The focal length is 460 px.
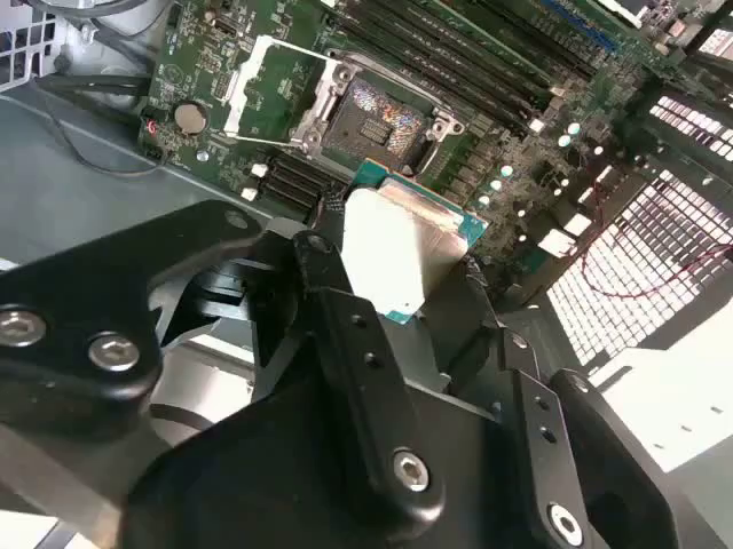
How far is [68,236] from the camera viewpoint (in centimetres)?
23.4

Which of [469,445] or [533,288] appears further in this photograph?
[533,288]

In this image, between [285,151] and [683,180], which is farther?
[285,151]

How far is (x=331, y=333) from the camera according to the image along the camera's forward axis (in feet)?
0.27

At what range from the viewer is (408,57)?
27.8cm

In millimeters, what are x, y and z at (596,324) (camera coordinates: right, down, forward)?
(144, 32, 281)

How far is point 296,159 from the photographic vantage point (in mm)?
318

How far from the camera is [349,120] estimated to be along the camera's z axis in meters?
0.30

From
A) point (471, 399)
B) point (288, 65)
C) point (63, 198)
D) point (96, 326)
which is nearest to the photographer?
point (96, 326)

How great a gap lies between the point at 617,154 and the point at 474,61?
0.12 metres

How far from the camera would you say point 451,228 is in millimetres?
147

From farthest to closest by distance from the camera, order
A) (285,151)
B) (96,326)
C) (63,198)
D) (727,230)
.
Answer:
1. (285,151)
2. (63,198)
3. (727,230)
4. (96,326)

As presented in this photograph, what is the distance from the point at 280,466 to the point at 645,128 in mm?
314

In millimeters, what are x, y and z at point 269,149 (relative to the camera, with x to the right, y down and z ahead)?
(-66, -86, 315)

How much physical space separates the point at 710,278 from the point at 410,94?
0.20m

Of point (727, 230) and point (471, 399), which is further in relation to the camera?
point (727, 230)

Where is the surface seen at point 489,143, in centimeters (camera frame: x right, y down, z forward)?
(8.5, -8.8, 30.9)

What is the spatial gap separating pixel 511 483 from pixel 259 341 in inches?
2.50

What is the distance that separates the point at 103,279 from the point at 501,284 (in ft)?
1.10

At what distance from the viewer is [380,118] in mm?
298

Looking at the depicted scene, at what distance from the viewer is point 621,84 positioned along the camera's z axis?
285mm

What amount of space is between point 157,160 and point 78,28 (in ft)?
0.30

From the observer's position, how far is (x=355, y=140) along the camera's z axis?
0.31m
